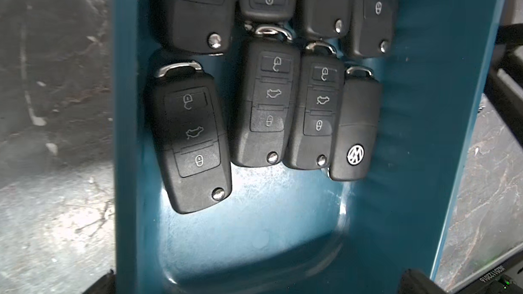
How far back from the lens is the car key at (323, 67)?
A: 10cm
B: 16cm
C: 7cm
B: 16cm
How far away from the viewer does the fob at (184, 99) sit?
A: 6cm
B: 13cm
B: 13cm
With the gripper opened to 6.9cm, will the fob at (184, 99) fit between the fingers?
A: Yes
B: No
A: Yes
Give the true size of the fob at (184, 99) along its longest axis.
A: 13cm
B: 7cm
B: 7cm
